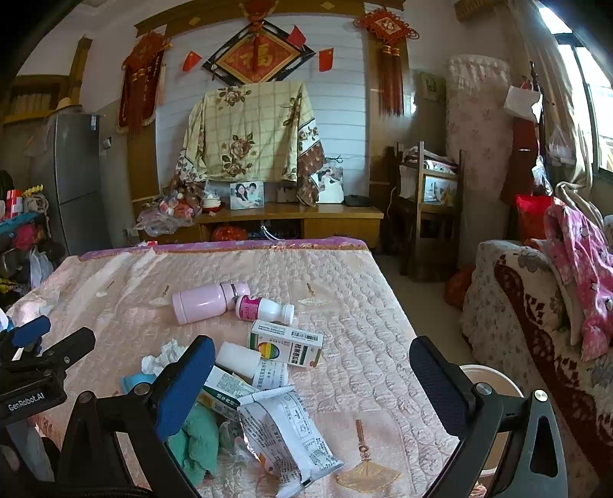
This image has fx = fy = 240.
**Please estimate how far pixel (x=321, y=95) lies from pixel (x=304, y=189). Answer in meters. Just the number.**
0.74

**Can you tell how far pixel (x=199, y=260) is from the camera in meters? Just the number.**
0.68

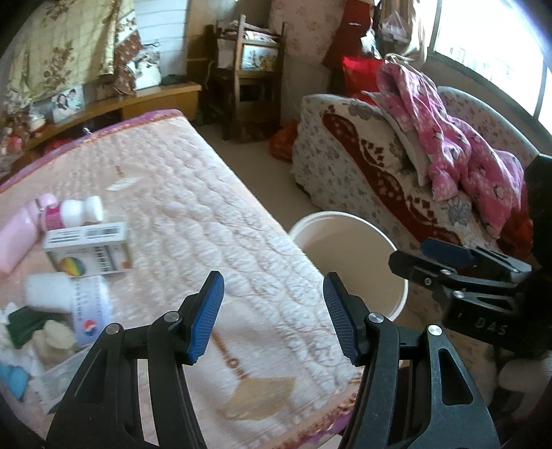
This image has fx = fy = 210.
**Please estimate how far pixel (x=252, y=300) lies from pixel (x=186, y=317). Answer in meters. Just the number.**
0.17

**Can you tell how far pixel (x=423, y=186) is from the camera in meters? Just the number.**
0.60

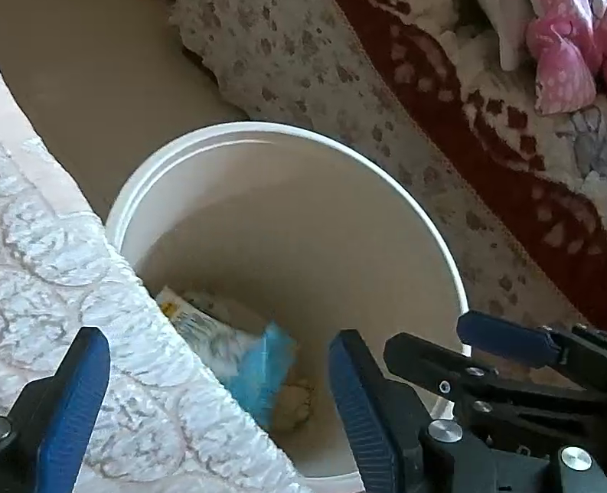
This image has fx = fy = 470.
**Please estimate how far pixel (x=175, y=34) lies from pixel (x=191, y=386). Answer in meters. Just the number.**
1.05

**Can you tell how far pixel (x=375, y=8) is from the camera in meters? Just the number.**
0.58

